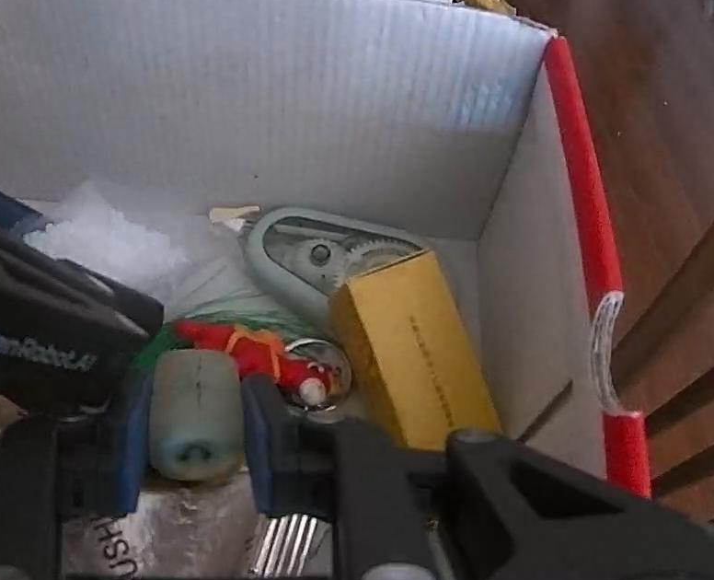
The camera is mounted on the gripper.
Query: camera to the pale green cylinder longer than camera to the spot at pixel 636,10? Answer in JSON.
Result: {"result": false}
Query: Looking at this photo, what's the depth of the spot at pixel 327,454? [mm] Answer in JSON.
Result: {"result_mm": 101}
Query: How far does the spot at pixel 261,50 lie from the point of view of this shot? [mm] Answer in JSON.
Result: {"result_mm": 218}
